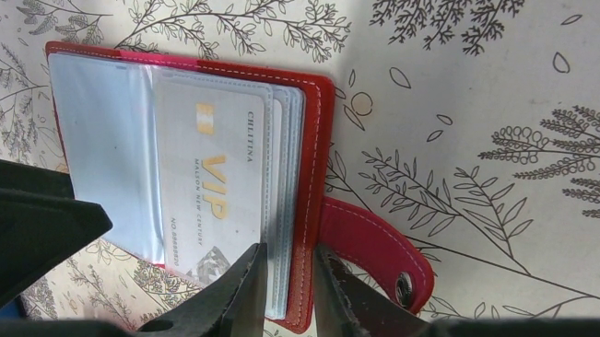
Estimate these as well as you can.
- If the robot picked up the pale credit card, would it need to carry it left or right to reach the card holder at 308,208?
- Right
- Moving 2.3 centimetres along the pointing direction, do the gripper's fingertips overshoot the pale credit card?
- No
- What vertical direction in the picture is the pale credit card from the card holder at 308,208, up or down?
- Up
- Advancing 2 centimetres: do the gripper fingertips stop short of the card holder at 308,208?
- No
